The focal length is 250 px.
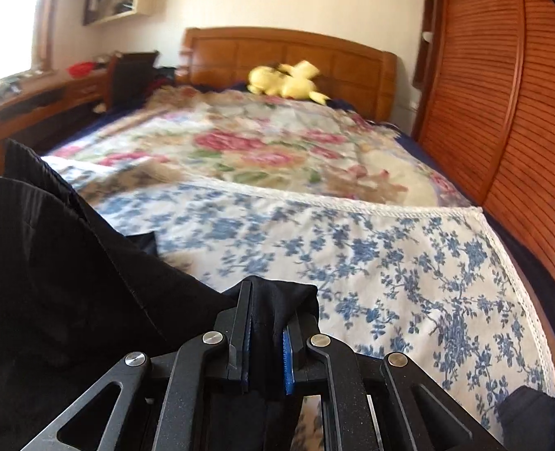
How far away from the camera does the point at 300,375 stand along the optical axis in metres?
0.065

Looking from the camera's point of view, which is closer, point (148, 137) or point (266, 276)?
point (266, 276)

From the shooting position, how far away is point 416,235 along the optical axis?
0.438 metres

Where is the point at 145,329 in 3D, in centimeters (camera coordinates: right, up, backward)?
(-7.9, -6.3, -12.8)

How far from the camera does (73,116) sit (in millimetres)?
1079

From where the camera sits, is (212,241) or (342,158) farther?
(342,158)

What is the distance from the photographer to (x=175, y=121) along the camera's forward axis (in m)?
0.936

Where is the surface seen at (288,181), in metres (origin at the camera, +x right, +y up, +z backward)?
(0.026, 0.102, -0.580)

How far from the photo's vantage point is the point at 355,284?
334 millimetres

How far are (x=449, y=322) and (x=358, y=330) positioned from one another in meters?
0.144

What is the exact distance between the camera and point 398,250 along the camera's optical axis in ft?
1.297

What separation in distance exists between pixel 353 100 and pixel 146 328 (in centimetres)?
167.4

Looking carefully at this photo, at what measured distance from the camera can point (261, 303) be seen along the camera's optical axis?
0.097 metres

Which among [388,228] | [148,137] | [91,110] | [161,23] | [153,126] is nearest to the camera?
[388,228]

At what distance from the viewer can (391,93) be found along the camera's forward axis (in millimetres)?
1400

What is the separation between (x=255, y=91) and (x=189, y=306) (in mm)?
1415

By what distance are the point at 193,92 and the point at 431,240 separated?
1421 millimetres
